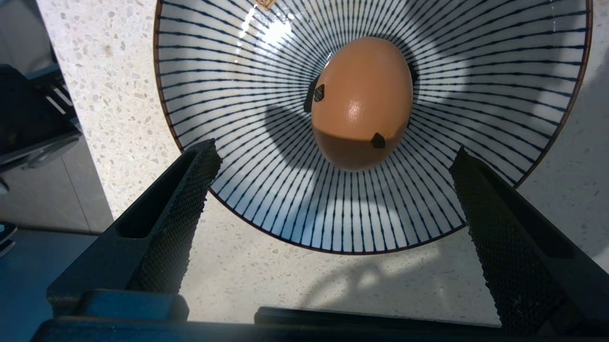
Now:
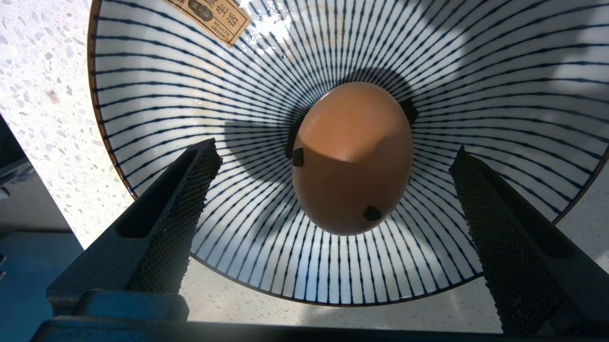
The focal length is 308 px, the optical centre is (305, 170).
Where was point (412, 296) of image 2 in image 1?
[407, 245]
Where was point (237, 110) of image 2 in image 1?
[265, 67]
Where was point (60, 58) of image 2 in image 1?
[120, 16]
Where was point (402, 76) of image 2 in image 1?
[406, 42]
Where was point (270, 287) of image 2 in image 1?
[280, 233]
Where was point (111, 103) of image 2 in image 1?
[166, 46]
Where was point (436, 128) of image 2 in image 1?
[432, 91]
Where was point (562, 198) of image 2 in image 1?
[535, 148]
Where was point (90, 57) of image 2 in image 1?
[159, 2]
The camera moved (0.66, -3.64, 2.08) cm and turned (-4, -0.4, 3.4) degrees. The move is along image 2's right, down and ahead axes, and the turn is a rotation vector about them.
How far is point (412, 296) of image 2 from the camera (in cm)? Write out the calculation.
Same point in image 1: (407, 245)
Lens distortion: small
Corrected for the turn = (407, 245) rotated by (4, 0.4, -3.4) degrees = (412, 217)
Disparity in y = 217 - 296 = -79 px
Pixels from centre = 217 - 170 = 47 px
Depth = (focal length * move down - pixels from centre * move ahead) / disparity = (308 * (-3.64) - 47 * 2.08) / (-79) = (-1121.12 - 97.76) / (-79) = -1218.88 / (-79) = 15.4 cm
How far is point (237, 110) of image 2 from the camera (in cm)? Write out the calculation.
Same point in image 1: (265, 67)
Lens distortion: small
Corrected for the turn = (265, 67) rotated by (4, 0.4, -3.4) degrees = (259, 45)
Disparity in y = 45 - 110 = -65 px
Pixels from centre = 45 - 170 = -125 px
Depth = (focal length * move down - pixels from centre * move ahead) / disparity = (308 * (-3.64) - (-125) * 2.08) / (-65) = (-1121.12 - (-260)) / (-65) = -861.12 / (-65) = 13.2 cm
